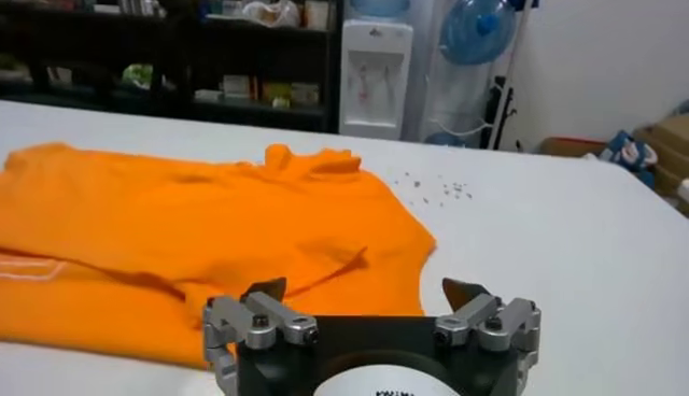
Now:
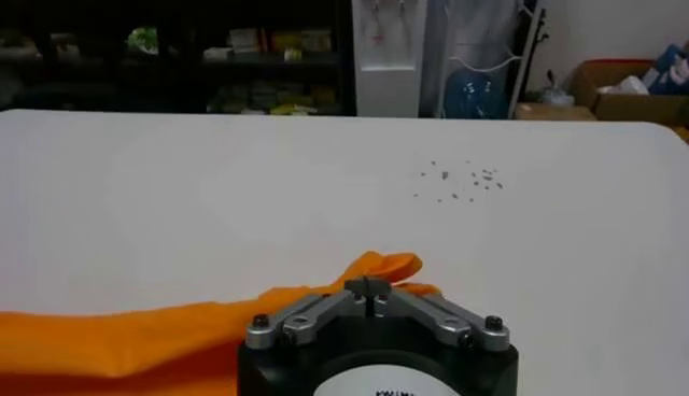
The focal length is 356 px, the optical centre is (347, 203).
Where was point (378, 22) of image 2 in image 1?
[364, 81]
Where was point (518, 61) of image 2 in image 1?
[490, 129]
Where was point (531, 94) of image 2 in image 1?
hidden
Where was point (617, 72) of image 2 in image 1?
[577, 148]
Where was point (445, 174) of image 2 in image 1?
[417, 183]
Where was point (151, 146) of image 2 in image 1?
[127, 139]
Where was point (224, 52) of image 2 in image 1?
[215, 94]
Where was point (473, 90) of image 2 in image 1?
hidden
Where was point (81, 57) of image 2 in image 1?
[72, 84]
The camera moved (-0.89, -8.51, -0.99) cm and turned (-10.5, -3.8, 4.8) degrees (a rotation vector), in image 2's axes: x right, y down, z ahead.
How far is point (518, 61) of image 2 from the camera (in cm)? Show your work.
Match in image 1: (490, 129)
Lens distortion: small
Without the rotation = (490, 129) rotated by (10.5, 3.8, -4.8) degrees = (518, 40)
Disparity in y = 40 - 61 = -21 px
Pixels from centre = 40 - 203 = -163 px
Depth = (focal length * move down - pixels from centre * move ahead) / disparity = (356 * (-8.51) - (-163) * (-0.99)) / (-21) = (-3029.56 - 161.37) / (-21) = -3190.93 / (-21) = 151.9 cm
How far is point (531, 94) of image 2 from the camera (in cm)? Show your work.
Match in image 1: hidden, so can't triangulate
Estimated depth ~ 180.0 cm
